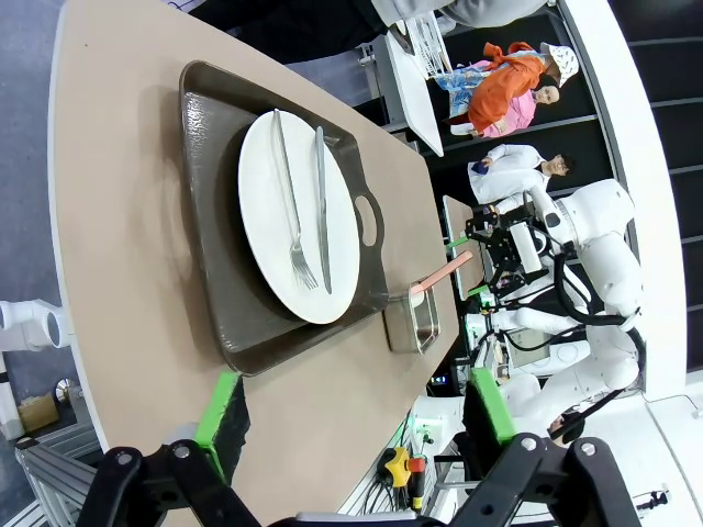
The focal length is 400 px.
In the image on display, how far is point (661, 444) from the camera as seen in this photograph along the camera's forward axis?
2.736 metres

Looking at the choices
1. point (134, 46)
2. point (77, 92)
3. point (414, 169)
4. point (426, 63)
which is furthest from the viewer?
point (426, 63)

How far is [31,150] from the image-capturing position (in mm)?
927

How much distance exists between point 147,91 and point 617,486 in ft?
1.263

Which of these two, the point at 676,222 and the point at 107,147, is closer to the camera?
the point at 107,147

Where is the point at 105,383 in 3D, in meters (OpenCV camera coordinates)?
(-0.164, 0.076, 0.225)

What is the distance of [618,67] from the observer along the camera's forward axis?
318.2 cm

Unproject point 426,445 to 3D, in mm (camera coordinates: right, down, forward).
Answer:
(235, 541, 1135)

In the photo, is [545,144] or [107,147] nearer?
[107,147]

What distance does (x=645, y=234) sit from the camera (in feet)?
11.332

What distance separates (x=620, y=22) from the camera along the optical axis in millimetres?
3024

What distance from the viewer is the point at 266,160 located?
410 mm

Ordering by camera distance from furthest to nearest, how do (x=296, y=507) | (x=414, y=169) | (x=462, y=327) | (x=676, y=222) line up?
(x=676, y=222) > (x=462, y=327) > (x=414, y=169) > (x=296, y=507)

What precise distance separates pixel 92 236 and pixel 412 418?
1.073 m

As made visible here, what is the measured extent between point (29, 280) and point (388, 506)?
1189 millimetres

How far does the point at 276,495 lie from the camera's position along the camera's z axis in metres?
0.352

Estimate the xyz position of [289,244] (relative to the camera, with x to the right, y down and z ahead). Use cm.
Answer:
(-6.7, -2.8, 43.2)

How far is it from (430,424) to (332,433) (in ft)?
2.441

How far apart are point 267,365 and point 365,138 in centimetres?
54.8

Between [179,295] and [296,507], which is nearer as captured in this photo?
[179,295]

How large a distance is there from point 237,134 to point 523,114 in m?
2.540

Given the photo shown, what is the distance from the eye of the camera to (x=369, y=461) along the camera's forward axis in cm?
54.7

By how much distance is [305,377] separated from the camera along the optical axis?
442mm
